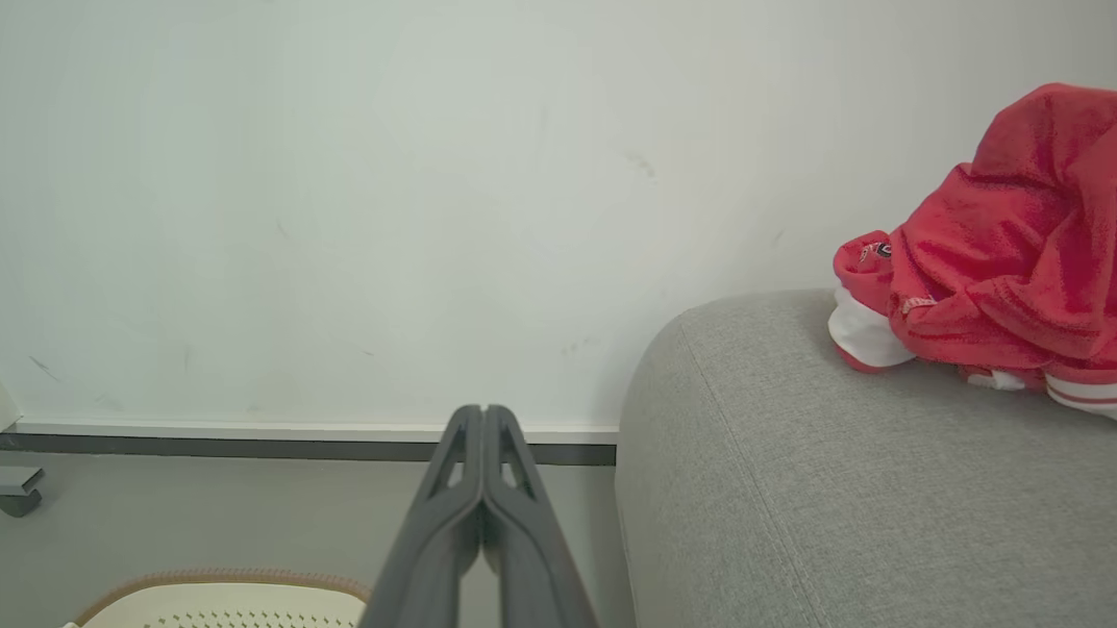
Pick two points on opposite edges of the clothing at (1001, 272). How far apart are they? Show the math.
Physical size ≈ 15.1 cm
Endpoints: (991, 388), (1016, 102)
Size in the image = √((1016 − 991)² + (388 − 102)²) = 287 px
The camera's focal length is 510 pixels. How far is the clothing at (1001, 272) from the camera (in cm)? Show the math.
Distance = focal length × physical size / size in the image = 510 × 15.1 / 287 = 26.8 cm
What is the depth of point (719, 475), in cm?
31.4
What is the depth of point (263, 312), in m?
0.687
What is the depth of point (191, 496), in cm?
77.4
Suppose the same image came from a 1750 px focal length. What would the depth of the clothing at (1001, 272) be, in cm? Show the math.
Distance = focal length × physical size / size in the image = 1750 × 15.1 / 287 = 92.1 cm
